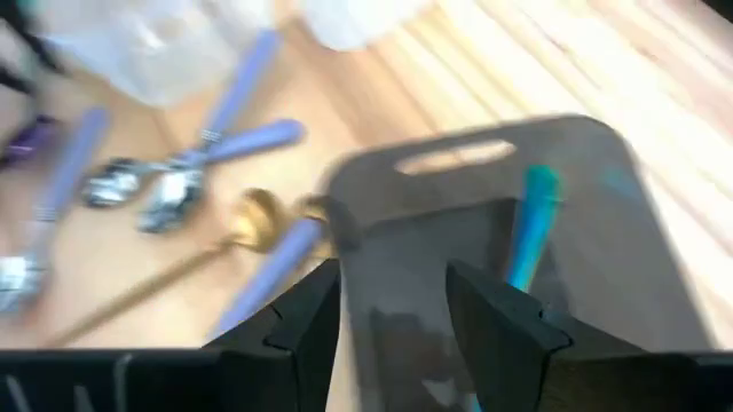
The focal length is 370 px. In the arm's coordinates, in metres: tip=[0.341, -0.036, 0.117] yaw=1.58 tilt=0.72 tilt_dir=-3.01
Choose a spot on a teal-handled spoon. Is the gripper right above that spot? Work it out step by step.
Teal-handled spoon: pixel (529, 229)
Spot straight below the gripper: (403, 309)
Error right in the picture ≈ 0.081 m
Error up in the picture ≈ 0.048 m
Picture right, in the arm's axes = (cos(yaw), sin(yaw)) = (cos(1.58), sin(1.58)) = (-0.009, 1.000)
Picture up, in the arm's axes = (-sin(yaw), cos(yaw)) = (-1.000, -0.009)
Move = error right · picture right + error up · picture up = 0.081 · (-0.009, 1.000) + 0.048 · (-1.000, -0.009) = (-0.049, 0.081) m
Goal = tip + move = (0.341, -0.036) + (-0.049, 0.081) = (0.292, 0.045) m
Distance to move = √((-0.049)² + 0.081²) = 0.095 m
Lined up (within 0.02 m)? 0.095 ≥ 0.02, so no
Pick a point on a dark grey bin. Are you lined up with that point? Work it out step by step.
Dark grey bin: pixel (596, 206)
Spot straight below the gripper: (403, 309)
Error right in the picture ≈ 0.130 m
Error up in the picture ≈ 0.065 m
Picture right, in the arm's axes = (cos(yaw), sin(yaw)) = (cos(1.58), sin(1.58)) = (-0.009, 1.000)
Picture up, in the arm's axes = (-sin(yaw), cos(yaw)) = (-1.000, -0.009)
Move = error right · picture right + error up · picture up = 0.130 · (-0.009, 1.000) + 0.065 · (-1.000, -0.009) = (-0.066, 0.129) m
Goal = tip + move = (0.341, -0.036) + (-0.066, 0.129) = (0.275, 0.093) m
Distance to move = √((-0.066)² + 0.129²) = 0.145 m
Lined up (within 0.02 m)? 0.145 ≥ 0.02, so no
